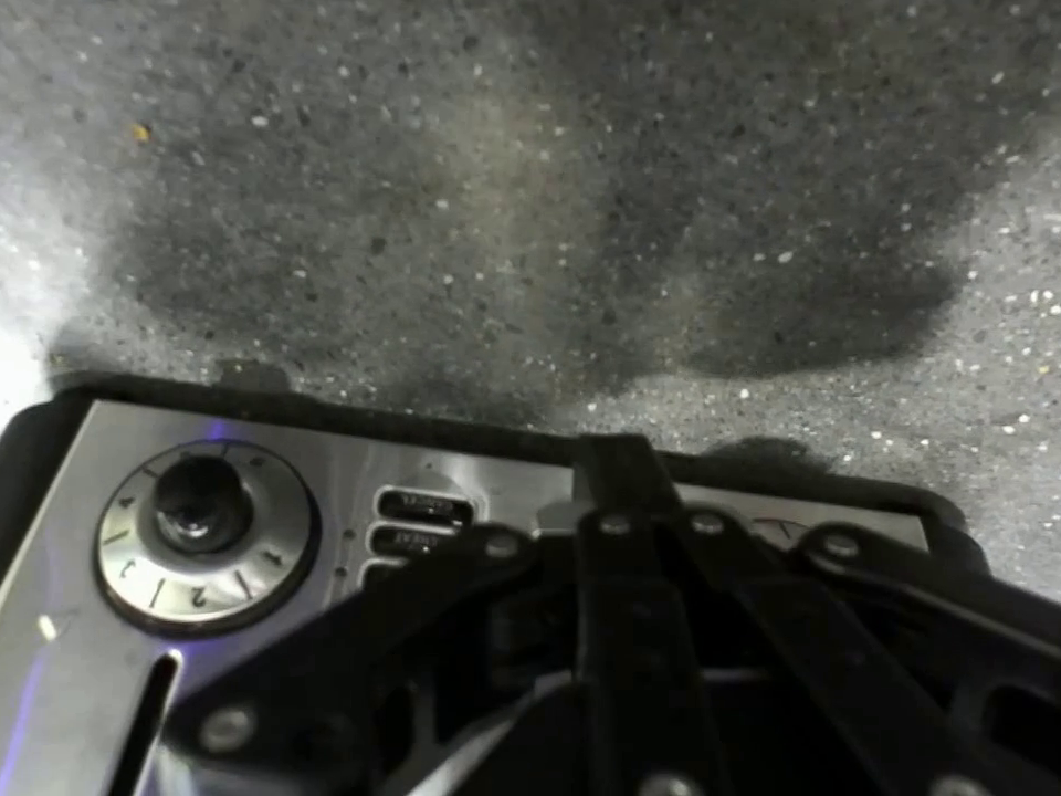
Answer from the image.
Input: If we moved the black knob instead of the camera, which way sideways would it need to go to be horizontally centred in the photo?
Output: Right
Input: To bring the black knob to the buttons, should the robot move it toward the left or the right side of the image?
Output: Right
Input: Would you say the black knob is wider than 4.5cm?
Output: No
